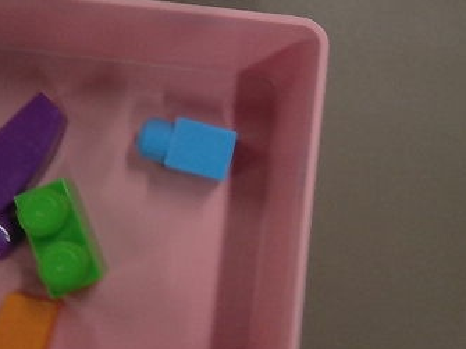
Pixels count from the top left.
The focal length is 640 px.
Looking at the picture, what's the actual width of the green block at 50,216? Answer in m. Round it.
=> About 0.03m across.
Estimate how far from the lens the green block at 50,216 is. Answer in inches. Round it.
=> It's roughly 14in from the lens.
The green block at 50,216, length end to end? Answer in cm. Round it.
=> 6cm.
